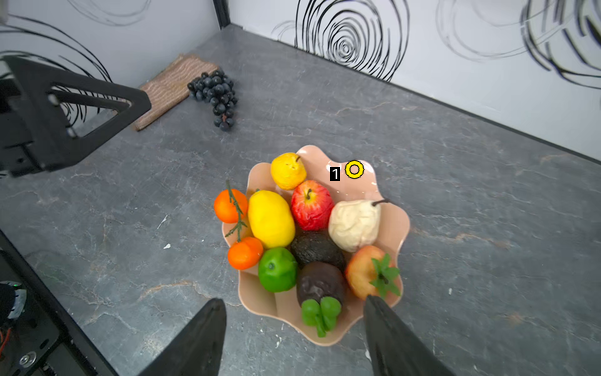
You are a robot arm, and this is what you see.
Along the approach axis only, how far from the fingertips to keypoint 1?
25.5 cm from the fingertips.
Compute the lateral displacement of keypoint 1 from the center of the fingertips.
10.3 cm to the right.
